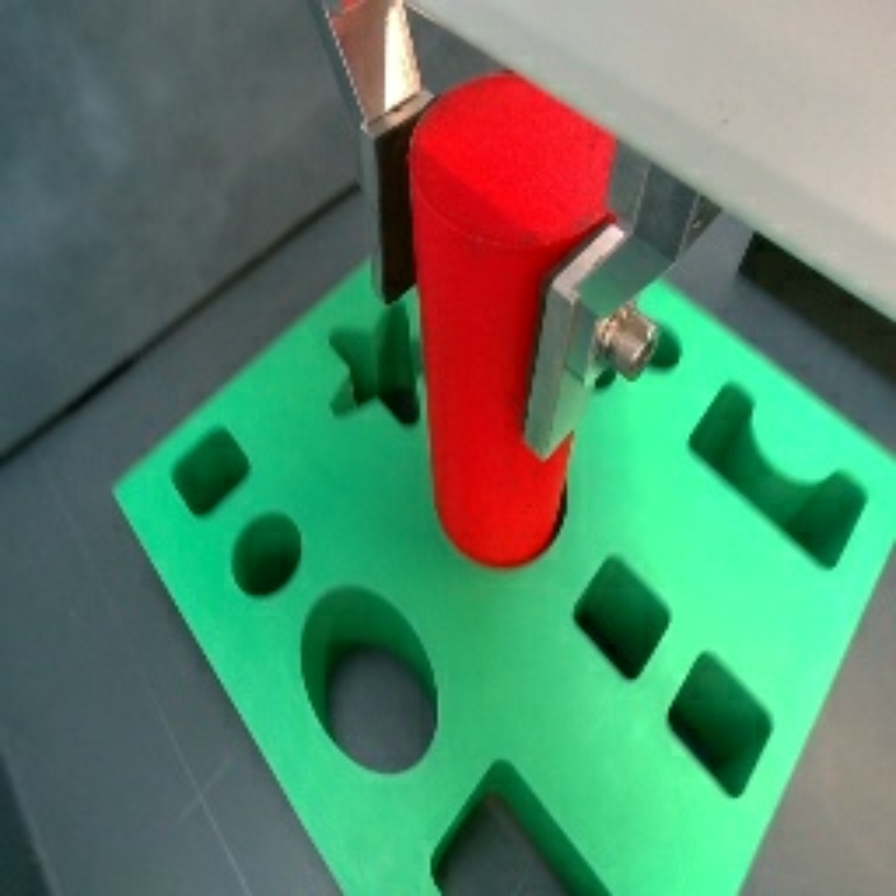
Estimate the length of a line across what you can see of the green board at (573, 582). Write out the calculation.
Real size ≈ 25.9 cm
Edge pixels: (166, 582), (873, 582)
Size in pixels = 873 − 166 = 707 px
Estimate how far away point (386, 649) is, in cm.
23.7
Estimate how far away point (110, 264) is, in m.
0.300
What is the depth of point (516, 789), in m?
0.185
